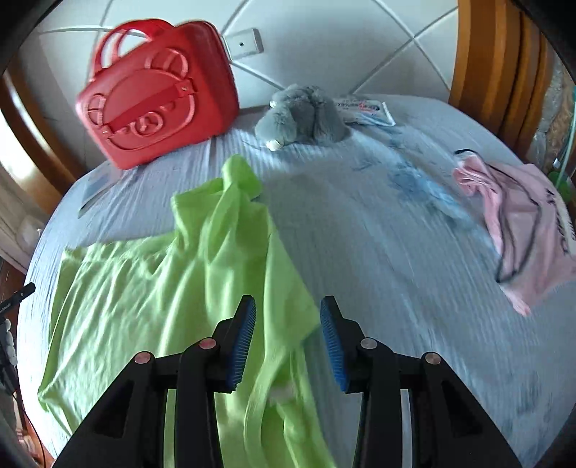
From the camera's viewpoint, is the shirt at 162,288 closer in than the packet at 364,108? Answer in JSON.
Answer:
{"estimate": true}
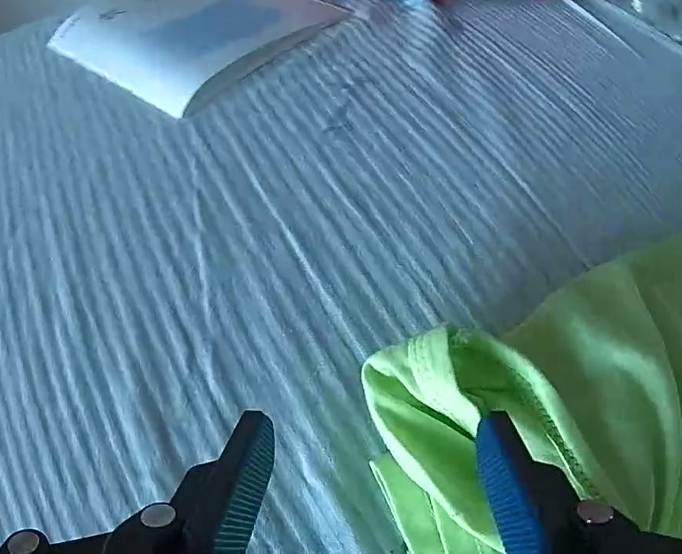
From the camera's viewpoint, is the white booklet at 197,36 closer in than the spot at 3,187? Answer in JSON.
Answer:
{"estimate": false}
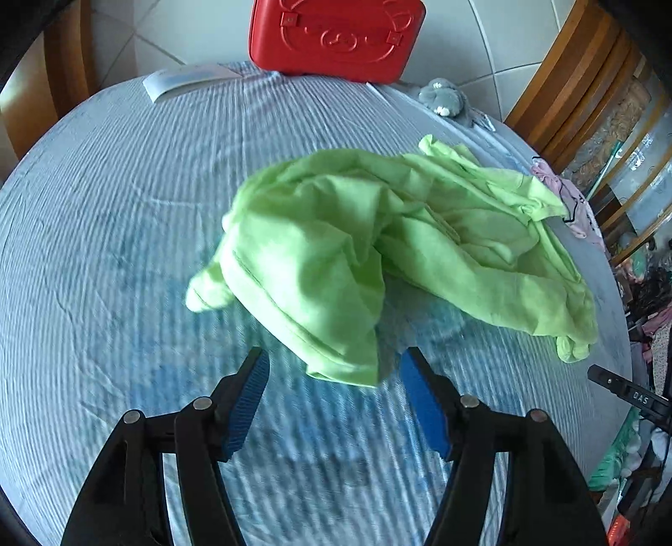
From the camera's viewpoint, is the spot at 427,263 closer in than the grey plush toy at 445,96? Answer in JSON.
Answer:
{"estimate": true}
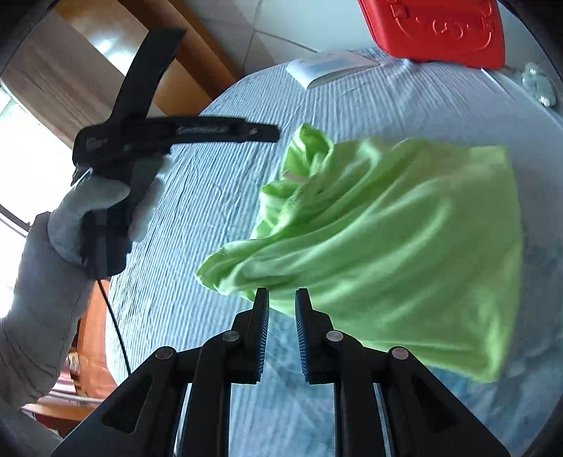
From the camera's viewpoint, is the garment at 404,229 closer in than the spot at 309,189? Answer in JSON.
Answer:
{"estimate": true}
